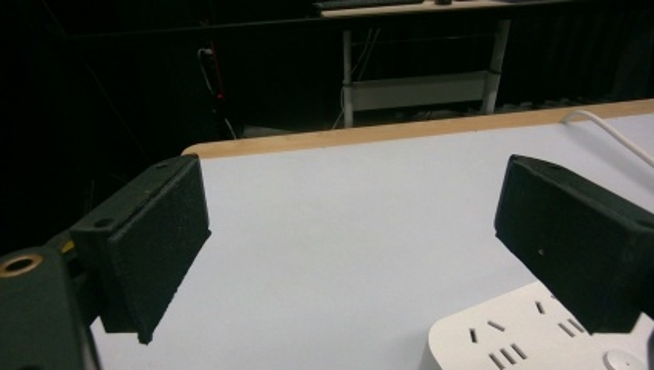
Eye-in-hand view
**In terms of distance to the camera, which is greater: pixel (333, 353) or pixel (156, 179)?**
My answer is pixel (333, 353).

**Would you say pixel (262, 128) or pixel (627, 142) is farther from the camera?**
It would be pixel (262, 128).

**Guess how far pixel (434, 201) is from the lens.**
It's 31.1 cm away.

**Can you tell how far pixel (443, 204) is from the camera?**
Around 30.6 cm.

